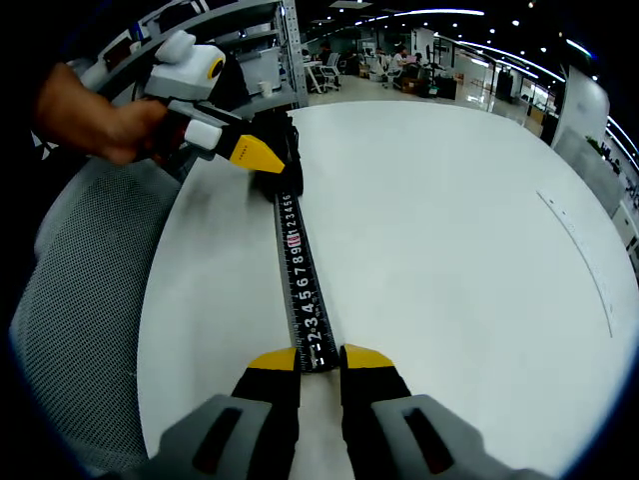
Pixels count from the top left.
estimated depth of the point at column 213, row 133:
0.143 metres.
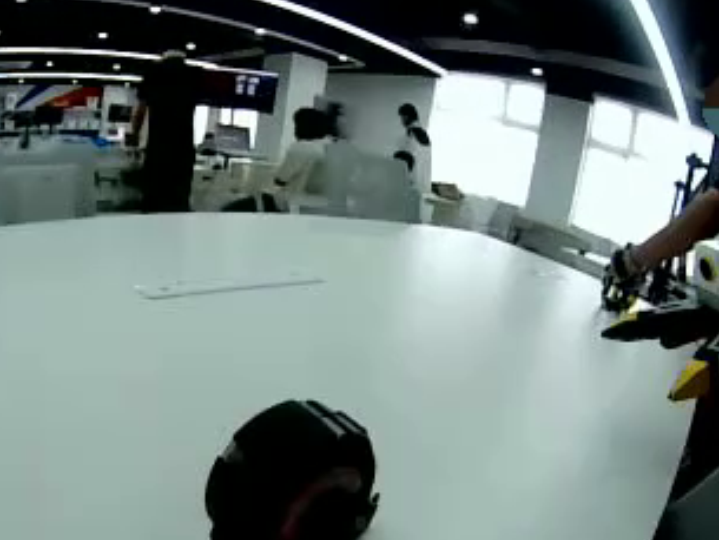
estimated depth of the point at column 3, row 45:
4.909 metres.
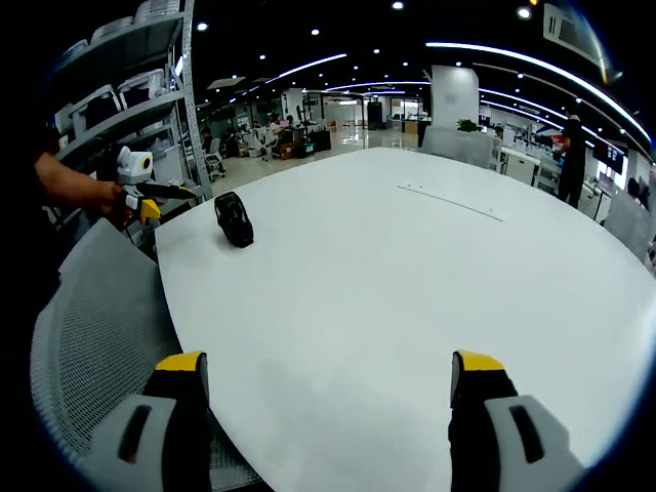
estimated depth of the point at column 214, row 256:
0.347 metres.
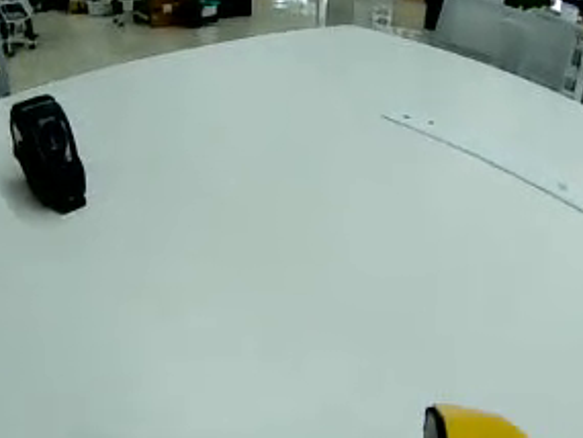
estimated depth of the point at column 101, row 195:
0.358 metres.
